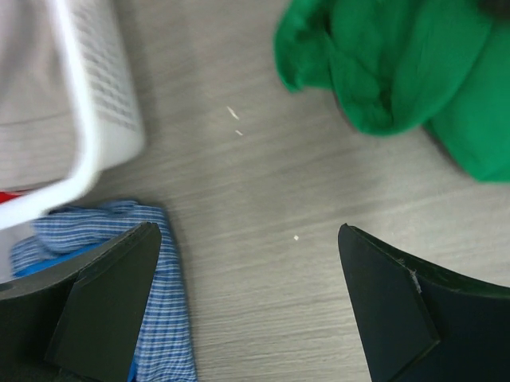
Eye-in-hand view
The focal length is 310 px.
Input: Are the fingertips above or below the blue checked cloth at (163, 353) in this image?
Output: Above
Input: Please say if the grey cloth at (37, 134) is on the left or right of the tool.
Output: Left
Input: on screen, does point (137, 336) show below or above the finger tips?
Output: Below
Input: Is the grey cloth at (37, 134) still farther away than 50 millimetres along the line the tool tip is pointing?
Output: Yes
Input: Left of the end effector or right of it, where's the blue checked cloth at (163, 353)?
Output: Left
